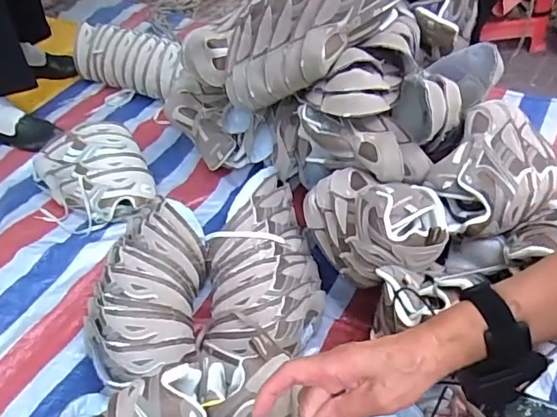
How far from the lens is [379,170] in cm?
79.5

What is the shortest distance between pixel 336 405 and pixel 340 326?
487 mm

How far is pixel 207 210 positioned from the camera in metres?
1.08

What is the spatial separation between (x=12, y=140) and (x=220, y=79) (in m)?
0.63

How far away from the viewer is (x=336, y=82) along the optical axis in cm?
80.0

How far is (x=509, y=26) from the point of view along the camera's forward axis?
134.9 centimetres

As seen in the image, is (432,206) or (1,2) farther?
(1,2)

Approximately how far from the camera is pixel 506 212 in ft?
2.27

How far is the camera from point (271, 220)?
2.942ft

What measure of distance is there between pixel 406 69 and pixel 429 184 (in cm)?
23.7

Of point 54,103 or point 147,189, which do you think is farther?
point 54,103

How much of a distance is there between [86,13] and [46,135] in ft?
2.04

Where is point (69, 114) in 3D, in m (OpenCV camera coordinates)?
(-0.547, -0.246, 1.319)

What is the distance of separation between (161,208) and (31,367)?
1.149 ft

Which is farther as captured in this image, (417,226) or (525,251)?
(417,226)

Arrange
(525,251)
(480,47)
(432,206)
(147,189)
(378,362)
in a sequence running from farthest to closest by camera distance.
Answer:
(147,189), (480,47), (432,206), (525,251), (378,362)

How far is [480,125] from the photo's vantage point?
78.6cm

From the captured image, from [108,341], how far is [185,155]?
0.58 metres

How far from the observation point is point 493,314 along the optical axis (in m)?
0.39

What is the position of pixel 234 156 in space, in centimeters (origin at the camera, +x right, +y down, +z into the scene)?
(-9.7, -11.5, 110.0)

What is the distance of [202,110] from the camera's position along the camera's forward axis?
1.08 m

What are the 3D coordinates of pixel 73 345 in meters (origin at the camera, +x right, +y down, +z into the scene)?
(-0.357, 0.239, 0.875)

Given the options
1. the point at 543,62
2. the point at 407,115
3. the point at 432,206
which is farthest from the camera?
the point at 543,62
